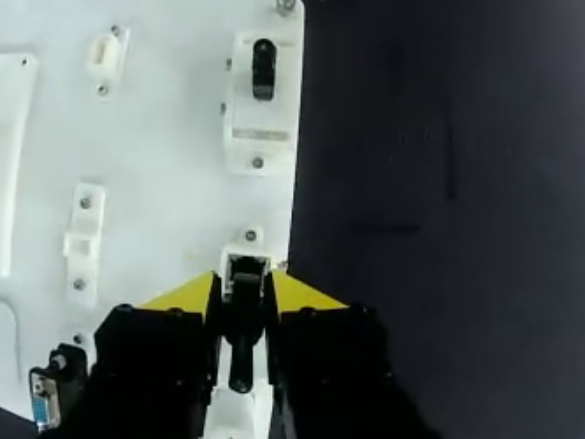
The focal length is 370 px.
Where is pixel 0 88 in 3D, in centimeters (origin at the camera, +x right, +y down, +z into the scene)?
(-15.2, -6.0, 14.1)

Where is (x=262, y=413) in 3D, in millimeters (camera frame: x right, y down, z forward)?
(-13, 102, 174)

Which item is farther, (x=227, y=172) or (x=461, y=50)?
(x=461, y=50)

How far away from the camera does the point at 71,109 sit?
0.15m

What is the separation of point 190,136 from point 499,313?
19.7 centimetres

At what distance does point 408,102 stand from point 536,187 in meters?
0.10

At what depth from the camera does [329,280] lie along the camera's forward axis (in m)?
0.18

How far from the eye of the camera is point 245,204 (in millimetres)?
163

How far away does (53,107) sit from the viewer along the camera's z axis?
15.1 centimetres

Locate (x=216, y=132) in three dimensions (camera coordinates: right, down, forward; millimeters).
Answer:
(-34, -38, 160)

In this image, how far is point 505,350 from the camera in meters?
0.19

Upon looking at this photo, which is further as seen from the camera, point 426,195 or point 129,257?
point 426,195

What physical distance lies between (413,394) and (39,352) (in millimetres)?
201

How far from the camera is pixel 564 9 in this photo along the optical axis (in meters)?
0.19

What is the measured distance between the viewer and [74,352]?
14.3cm

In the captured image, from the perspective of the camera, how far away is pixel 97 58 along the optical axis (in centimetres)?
14.0

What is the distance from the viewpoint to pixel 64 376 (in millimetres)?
128

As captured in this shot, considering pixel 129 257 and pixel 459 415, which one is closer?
pixel 129 257

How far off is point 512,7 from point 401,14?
91mm

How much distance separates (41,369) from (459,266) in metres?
0.20

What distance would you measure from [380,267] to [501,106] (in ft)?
0.38
